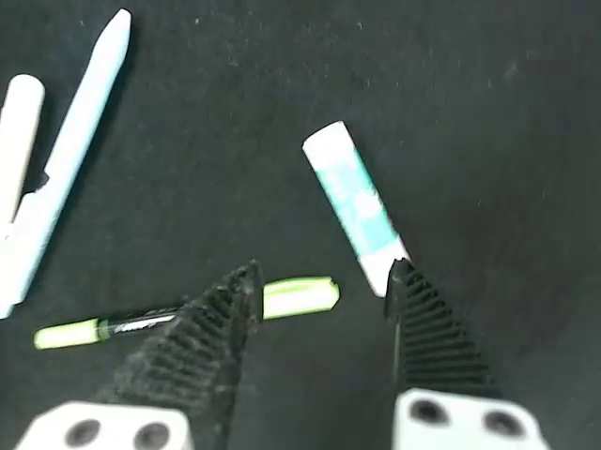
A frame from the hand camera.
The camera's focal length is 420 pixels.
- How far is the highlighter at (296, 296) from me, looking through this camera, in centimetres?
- ~20.4 centimetres
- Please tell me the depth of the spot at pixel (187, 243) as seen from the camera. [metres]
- ~0.201 metres
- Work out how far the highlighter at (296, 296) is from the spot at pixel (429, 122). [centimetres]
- ~10.5 centimetres
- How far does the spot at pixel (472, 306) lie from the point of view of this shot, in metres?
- ~0.225 metres
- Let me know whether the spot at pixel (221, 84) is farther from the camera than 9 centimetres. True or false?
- True
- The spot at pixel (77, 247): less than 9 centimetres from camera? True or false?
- False
